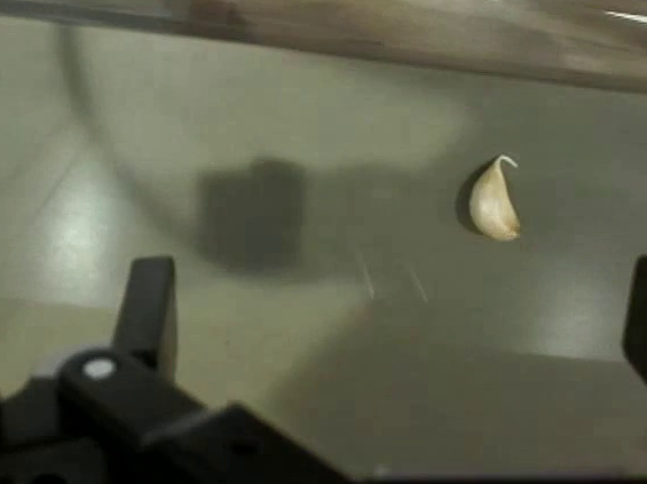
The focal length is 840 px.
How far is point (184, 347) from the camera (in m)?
0.286
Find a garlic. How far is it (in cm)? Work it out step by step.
Position in the image: (491, 211)
Edge pixels: (491, 163), (494, 239)
Size in pixels = √((494 − 491)² + (239 − 163)²) = 76 px
Actual size ≈ 2.5 cm
Depth = focal length × actual size ÷ size in pixels = 840 × 2.5 ÷ 76 = 27.6 cm
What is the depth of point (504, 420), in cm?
29.6
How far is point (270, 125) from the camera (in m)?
0.261
